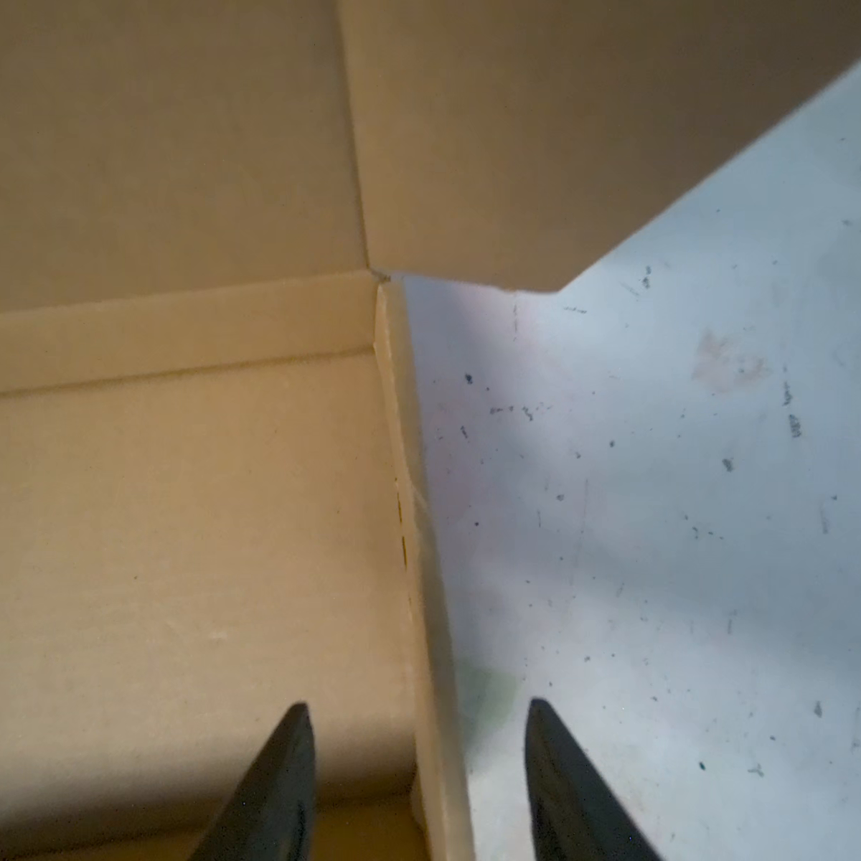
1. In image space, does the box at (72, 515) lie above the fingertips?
yes
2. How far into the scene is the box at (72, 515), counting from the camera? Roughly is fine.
7 inches
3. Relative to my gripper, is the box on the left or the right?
left
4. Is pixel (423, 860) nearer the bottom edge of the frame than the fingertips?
yes
